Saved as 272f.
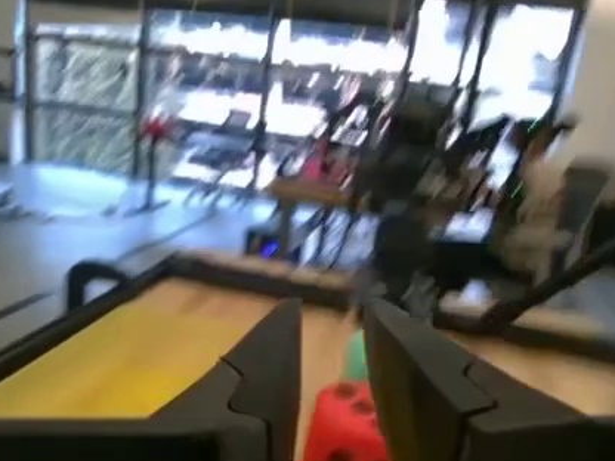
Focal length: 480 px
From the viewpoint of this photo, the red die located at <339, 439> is 0.32 m away.
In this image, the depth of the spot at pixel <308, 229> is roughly 2.86 m.
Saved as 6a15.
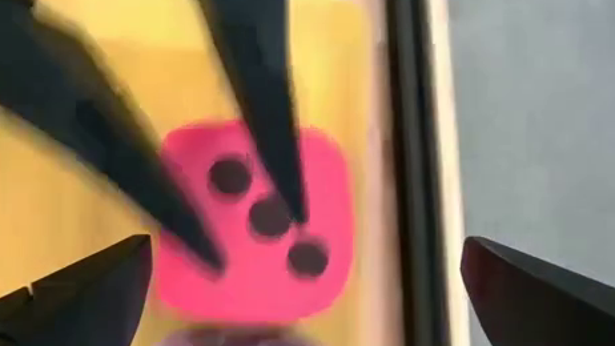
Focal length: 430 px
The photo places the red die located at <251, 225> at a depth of 0.16 m.
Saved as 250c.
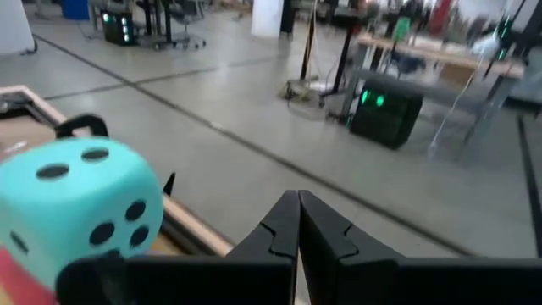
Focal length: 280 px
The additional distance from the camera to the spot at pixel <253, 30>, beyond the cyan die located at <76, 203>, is 5.52 m.
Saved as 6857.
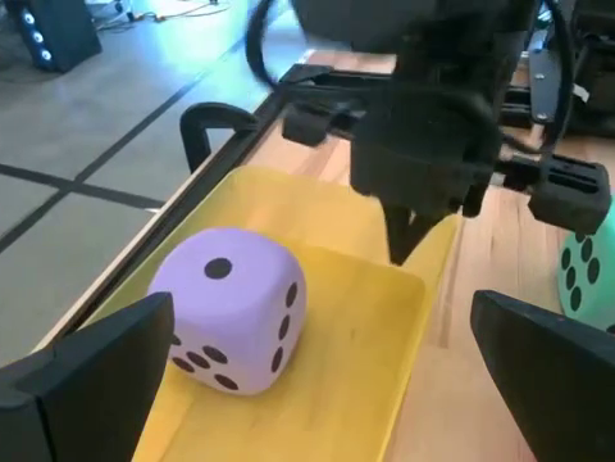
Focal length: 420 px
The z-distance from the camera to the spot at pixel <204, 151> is 0.51 m.
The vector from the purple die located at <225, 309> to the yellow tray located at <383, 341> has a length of 0.13 m.
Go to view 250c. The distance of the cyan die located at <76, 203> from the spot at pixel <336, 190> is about 1.83 m.
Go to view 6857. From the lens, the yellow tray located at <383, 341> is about 0.30 m away.
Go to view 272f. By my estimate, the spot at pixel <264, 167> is 4.39 m from the camera.
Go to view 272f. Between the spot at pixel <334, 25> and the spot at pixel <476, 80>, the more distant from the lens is the spot at pixel <334, 25>.
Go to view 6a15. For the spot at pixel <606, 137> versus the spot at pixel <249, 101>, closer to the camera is the spot at pixel <249, 101>.
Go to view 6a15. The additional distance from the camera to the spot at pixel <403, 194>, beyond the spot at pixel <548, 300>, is 0.19 m.
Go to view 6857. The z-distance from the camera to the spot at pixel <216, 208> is 0.41 m.
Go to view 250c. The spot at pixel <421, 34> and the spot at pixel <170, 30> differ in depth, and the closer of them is the spot at pixel <421, 34>.
